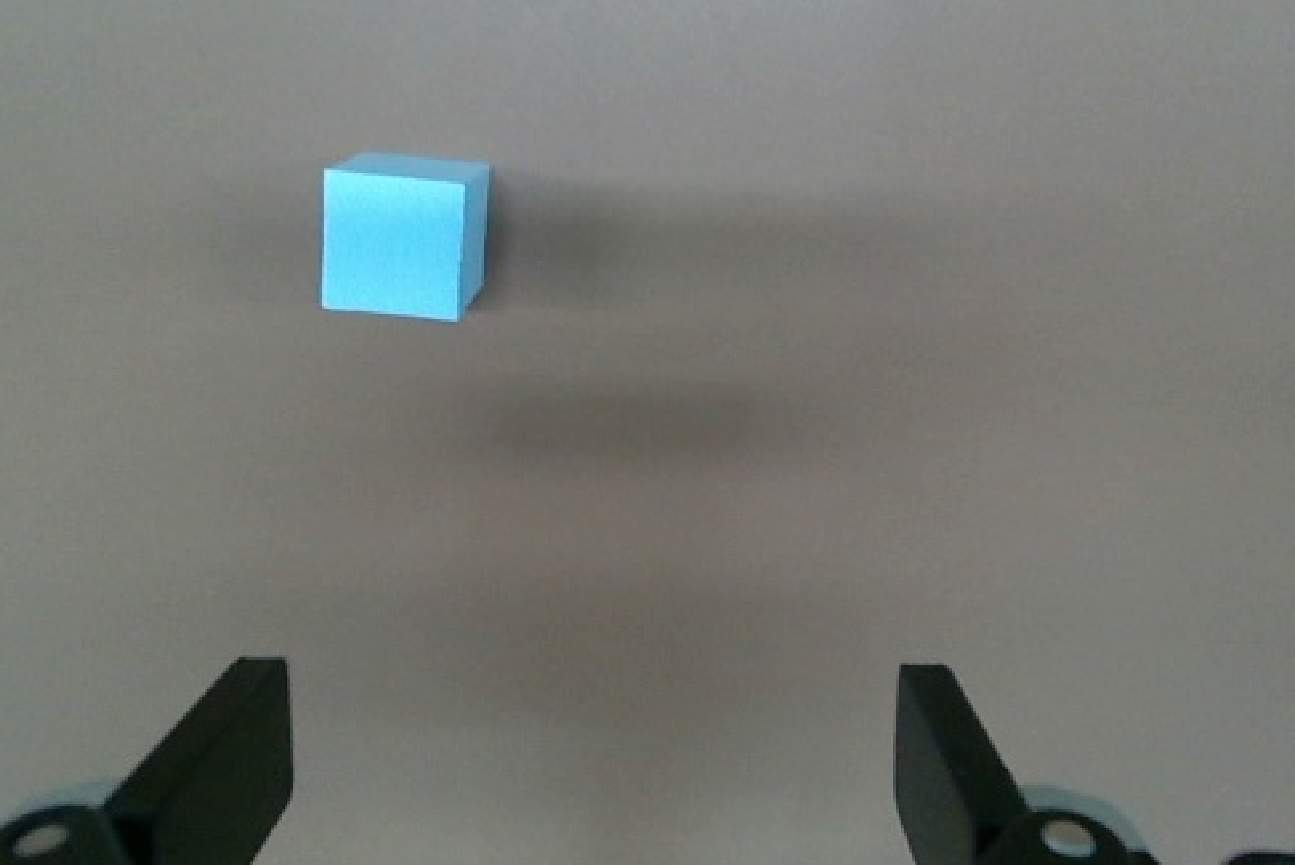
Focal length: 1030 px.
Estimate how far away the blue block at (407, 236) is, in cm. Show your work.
Real span ≈ 6.7 cm
Edges: (326, 230), (483, 242)
Span in pixels = √((483 - 326)² + (242 - 230)²) = 157 px
Distance from the camera = focal length · real span / span in pixels = 1030 · 6.7 / 157 = 44.0 cm
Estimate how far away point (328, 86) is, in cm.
47.0
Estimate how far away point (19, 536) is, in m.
0.53
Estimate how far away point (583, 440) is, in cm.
52.0
